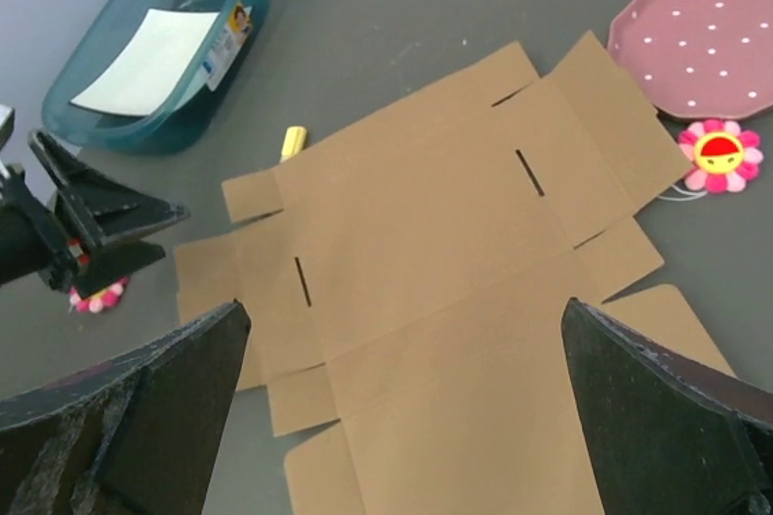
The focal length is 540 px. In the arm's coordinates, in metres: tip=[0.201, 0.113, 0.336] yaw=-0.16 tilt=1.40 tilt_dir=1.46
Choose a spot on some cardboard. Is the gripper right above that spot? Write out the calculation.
Cardboard: pixel (424, 249)
Spot straight below the gripper: (540, 463)
Gap right in the picture ≈ -0.091 m
Gap up in the picture ≈ 0.203 m
Picture right, in the arm's axes = (cos(yaw), sin(yaw)) = (cos(-0.16), sin(-0.16)) = (0.987, -0.159)
Picture up, in the arm's axes = (-sin(yaw), cos(yaw)) = (0.159, 0.987)
Move = gap right * picture right + gap up * picture up = -0.091 * (0.987, -0.159) + 0.203 * (0.159, 0.987) = (-0.058, 0.215) m
New position = tip + move = (0.201, 0.113) + (-0.058, 0.215) = (0.143, 0.328) m
Distance to move = sqrt((-0.058)^2 + 0.215^2) = 0.223 m
Lined up (within 0.02 m)? 0.223 >= 0.02, so no
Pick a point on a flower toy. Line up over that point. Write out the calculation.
Flower toy: pixel (724, 153)
Spot straight below the gripper: (540, 463)
Gap right in the picture ≈ 0.190 m
Gap up in the picture ≈ 0.239 m
Picture right, in the arm's axes = (cos(yaw), sin(yaw)) = (cos(-0.16), sin(-0.16)) = (0.987, -0.159)
Picture up, in the arm's axes = (-sin(yaw), cos(yaw)) = (0.159, 0.987)
Move = gap right * picture right + gap up * picture up = 0.190 * (0.987, -0.159) + 0.239 * (0.159, 0.987) = (0.226, 0.206) m
New position = tip + move = (0.201, 0.113) + (0.226, 0.206) = (0.427, 0.319) m
Distance to move = sqrt(0.226^2 + 0.206^2) = 0.306 m
Lined up before moving (within 0.02 m)? 0.306 >= 0.02, so no
